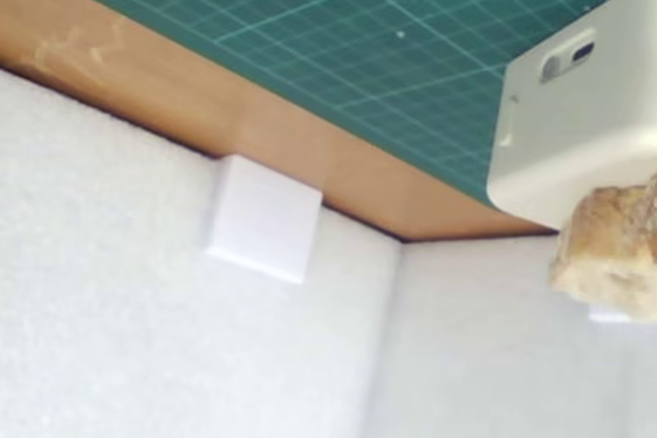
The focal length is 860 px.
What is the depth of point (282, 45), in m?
0.394
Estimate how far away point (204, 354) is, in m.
0.556
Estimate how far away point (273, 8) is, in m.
0.365
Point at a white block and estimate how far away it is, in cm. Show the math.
Pixel: (265, 210)
Endpoints: (249, 267), (274, 171)
Size in the image = sqrt((274 - 249)^2 + (267 - 171)^2) = 99 px
Actual size: about 6.8 cm
Distance = focal length * actual size / size in the image = 860 * 6.8 / 99 = 59.1 cm
